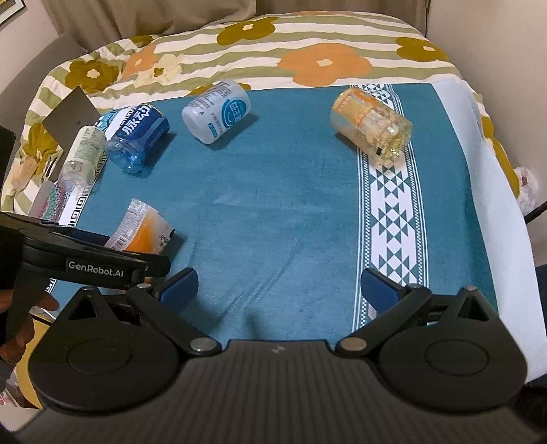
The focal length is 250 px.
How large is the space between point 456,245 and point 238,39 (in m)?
1.034

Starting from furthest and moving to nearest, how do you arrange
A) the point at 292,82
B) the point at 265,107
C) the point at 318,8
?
the point at 318,8, the point at 292,82, the point at 265,107

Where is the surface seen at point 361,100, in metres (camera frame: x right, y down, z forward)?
(0.090, -0.118, 0.242)

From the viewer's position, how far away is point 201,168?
1.005 feet

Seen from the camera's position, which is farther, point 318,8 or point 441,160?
point 318,8

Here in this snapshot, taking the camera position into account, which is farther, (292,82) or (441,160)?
(292,82)

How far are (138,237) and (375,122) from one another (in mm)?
246

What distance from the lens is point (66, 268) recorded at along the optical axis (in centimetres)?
10.4

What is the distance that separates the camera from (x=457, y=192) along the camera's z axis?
233 mm

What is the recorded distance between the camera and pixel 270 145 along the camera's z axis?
30.6 cm

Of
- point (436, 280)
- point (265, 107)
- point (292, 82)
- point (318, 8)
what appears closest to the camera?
point (436, 280)

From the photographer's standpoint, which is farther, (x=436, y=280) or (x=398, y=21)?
(x=398, y=21)

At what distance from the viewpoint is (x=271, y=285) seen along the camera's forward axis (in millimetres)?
225

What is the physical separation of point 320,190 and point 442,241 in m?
0.140

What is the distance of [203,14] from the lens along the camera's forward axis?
1.049 metres

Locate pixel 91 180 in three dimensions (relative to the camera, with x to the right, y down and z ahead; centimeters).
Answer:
(-29.5, -4.9, 32.5)

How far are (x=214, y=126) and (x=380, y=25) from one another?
1.017 meters

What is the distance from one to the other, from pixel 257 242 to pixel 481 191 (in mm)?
231

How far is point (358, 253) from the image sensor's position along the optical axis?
226 mm

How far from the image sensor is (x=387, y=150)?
0.237 m

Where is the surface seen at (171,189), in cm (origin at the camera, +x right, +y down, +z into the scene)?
(-13.1, -2.8, 29.9)

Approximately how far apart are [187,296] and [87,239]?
16.9 centimetres

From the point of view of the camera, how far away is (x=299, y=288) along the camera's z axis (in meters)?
0.220
